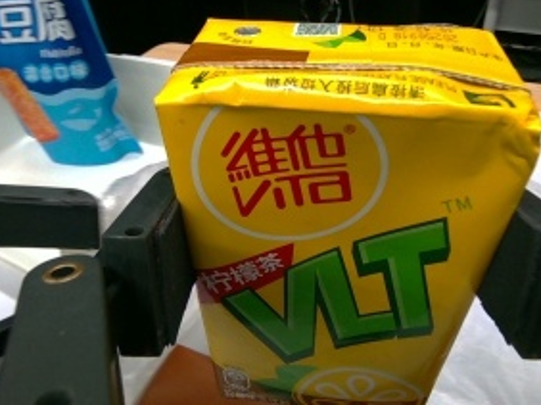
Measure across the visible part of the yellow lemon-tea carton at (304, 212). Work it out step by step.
Real span ≈ 5.9 cm
Edge pixels: (183, 212), (515, 212)
Apparent span = 515 − 183 = 332 px
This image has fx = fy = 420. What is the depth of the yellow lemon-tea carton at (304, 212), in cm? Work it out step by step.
Distance = focal length × real span ÷ apparent span = 420 × 5.9 ÷ 332 = 7.5 cm
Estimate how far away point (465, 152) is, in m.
0.064
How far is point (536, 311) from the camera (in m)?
0.072
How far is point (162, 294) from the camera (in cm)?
7.0
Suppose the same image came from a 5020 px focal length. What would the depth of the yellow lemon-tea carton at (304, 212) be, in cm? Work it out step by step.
Distance = focal length × real span ÷ apparent span = 5020 × 5.9 ÷ 332 = 89.2 cm
